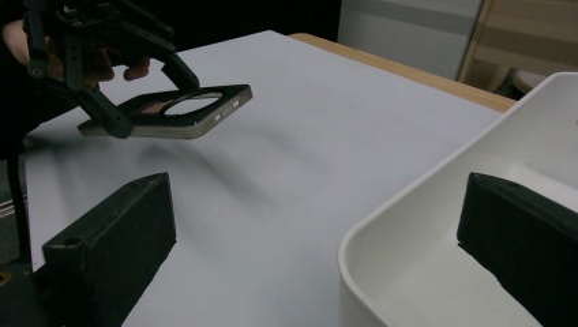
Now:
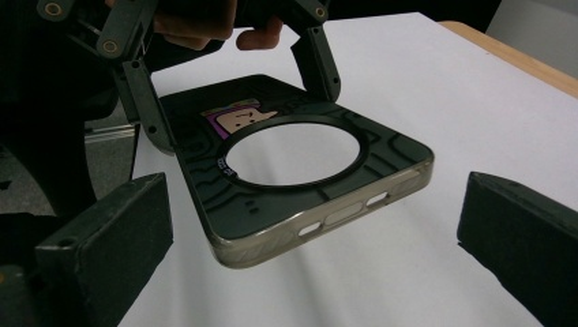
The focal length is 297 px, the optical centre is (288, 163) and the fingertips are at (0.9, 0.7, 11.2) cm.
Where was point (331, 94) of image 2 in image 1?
[196, 84]
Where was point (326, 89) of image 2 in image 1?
[192, 82]
